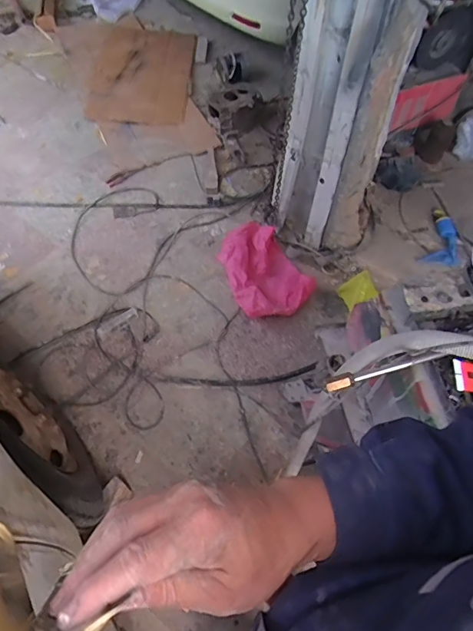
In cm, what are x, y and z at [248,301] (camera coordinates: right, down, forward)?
(4.6, -5.5, 171.7)

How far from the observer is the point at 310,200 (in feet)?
6.110

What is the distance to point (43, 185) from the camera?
2.198 metres

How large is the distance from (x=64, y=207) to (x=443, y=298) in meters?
1.842

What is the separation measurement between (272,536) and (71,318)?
1640 millimetres

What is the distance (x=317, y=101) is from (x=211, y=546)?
159.9 cm

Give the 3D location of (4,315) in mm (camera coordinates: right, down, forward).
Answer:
(-939, -2, 1802)

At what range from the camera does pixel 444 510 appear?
1.140 feet

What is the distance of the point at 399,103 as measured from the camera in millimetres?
2211

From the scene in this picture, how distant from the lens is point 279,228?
79.53 inches

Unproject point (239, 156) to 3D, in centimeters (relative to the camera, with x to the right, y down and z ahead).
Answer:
(1.8, -82.9, 231.9)

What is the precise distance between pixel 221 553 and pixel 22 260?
1.925 metres

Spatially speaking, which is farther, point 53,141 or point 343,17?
point 53,141

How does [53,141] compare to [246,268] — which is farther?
[53,141]

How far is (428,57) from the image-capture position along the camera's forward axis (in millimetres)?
2177

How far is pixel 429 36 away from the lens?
200.5cm

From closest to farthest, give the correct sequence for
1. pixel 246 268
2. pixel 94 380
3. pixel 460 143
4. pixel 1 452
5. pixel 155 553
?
1. pixel 155 553
2. pixel 1 452
3. pixel 94 380
4. pixel 246 268
5. pixel 460 143

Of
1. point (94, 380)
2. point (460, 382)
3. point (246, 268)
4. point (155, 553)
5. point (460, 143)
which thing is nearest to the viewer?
point (155, 553)

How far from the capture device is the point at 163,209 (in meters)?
2.108

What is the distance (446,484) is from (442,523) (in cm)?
3.1

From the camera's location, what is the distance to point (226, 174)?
2304 mm

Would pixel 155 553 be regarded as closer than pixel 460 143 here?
Yes

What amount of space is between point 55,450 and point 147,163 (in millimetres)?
1561
